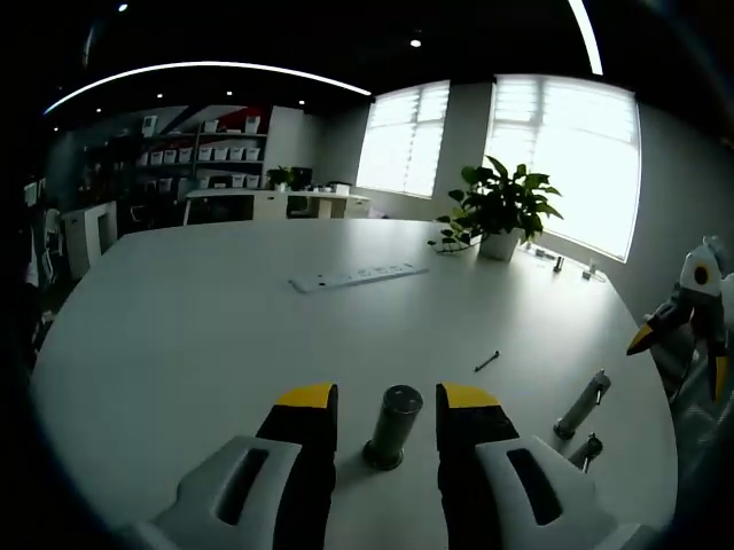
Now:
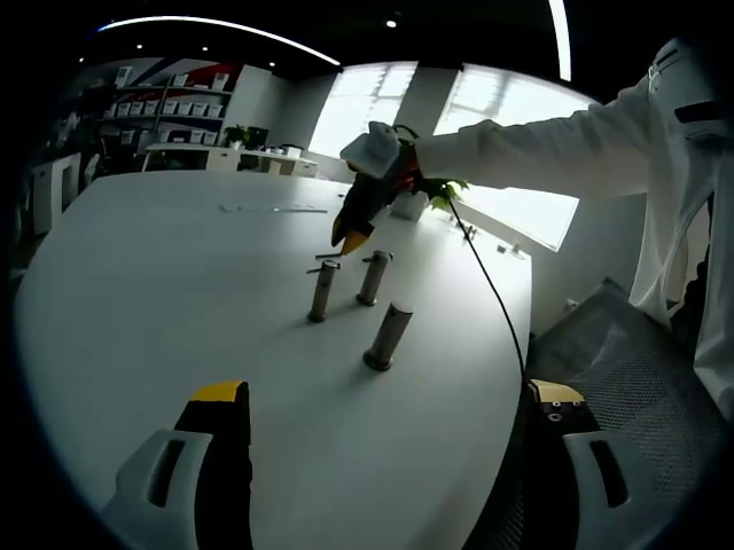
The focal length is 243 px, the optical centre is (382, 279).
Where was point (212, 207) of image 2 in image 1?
[280, 286]
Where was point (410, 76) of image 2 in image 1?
[445, 96]
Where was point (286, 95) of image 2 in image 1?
[322, 132]
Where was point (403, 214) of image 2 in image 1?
[494, 255]
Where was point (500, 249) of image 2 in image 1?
[585, 275]
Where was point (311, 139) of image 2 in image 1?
[357, 173]
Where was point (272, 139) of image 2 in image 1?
[317, 177]
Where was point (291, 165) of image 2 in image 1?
[343, 203]
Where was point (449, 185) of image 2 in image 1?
[535, 215]
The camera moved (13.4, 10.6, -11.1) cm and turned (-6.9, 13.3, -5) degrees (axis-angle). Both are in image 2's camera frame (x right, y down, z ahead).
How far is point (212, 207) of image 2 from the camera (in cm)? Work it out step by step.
Match in image 1: (280, 286)
Lens distortion: too large to triangulate
Depth by eye ≈ 40.3 cm
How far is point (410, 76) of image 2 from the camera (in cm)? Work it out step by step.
Match in image 1: (445, 96)
Lens distortion: too large to triangulate
Depth by eye ≈ 252.5 cm
